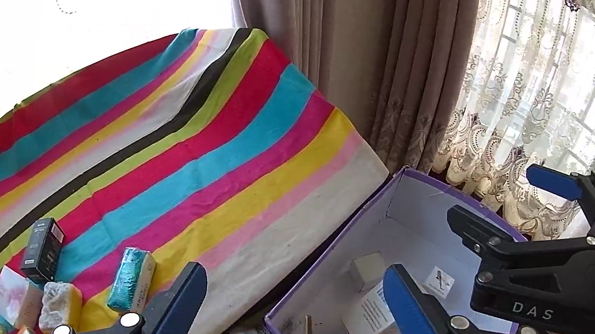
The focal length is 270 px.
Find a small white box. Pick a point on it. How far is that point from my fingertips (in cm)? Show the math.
Where the fingertips would meet: pixel (293, 263), depth: about 13.1 cm
Small white box: pixel (367, 270), depth: about 34.3 cm
Forward = object depth - fingertip depth = 34.3 - 13.1 = 21.2 cm
Right of the fingertips: about 9.9 cm
Down from the fingertips: about 6.9 cm
Straight-line distance = sqrt(forward^2 + right^2 + down^2) = sqrt(21.2^2 + 9.9^2 + 6.9^2) = 24.4 cm
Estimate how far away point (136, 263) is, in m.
0.23
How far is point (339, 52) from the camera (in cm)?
73.3
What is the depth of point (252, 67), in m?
0.43
